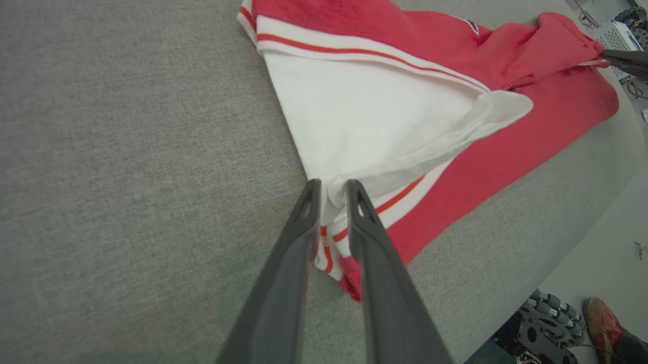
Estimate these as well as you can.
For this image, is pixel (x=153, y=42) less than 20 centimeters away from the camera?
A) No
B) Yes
B
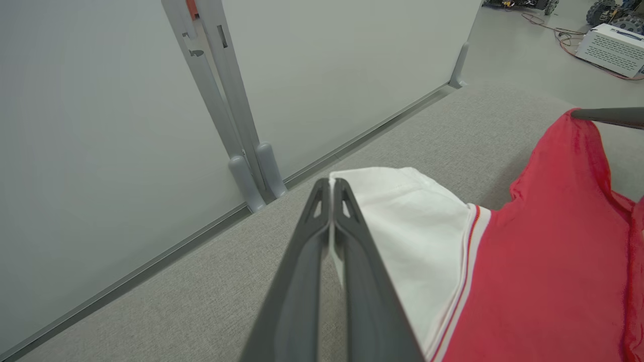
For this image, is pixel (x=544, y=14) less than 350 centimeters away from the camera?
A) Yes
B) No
A
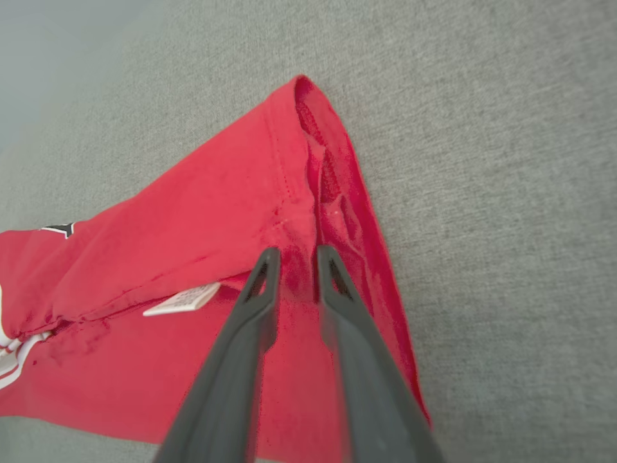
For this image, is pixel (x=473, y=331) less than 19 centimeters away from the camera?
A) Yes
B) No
A
